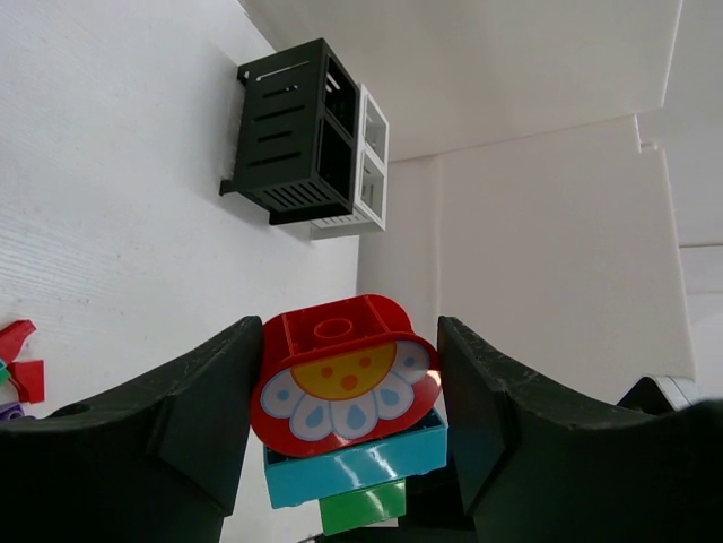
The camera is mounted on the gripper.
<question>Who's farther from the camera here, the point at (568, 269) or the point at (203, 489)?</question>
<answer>The point at (568, 269)</answer>
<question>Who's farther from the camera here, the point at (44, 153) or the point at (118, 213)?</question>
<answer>The point at (118, 213)</answer>
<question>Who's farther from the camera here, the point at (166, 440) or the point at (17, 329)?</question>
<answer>The point at (17, 329)</answer>
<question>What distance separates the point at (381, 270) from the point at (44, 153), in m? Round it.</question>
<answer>0.65 metres</answer>
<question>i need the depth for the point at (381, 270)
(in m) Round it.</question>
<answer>0.92 metres</answer>
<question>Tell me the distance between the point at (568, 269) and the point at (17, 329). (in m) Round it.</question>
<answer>0.76 metres</answer>
